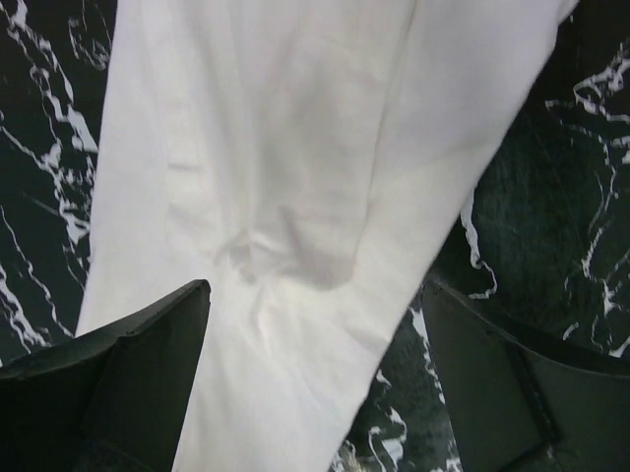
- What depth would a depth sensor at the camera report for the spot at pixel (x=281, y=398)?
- ~0.280 m
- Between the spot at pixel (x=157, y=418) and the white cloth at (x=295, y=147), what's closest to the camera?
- the spot at pixel (x=157, y=418)
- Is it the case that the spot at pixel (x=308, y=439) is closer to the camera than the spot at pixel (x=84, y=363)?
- no
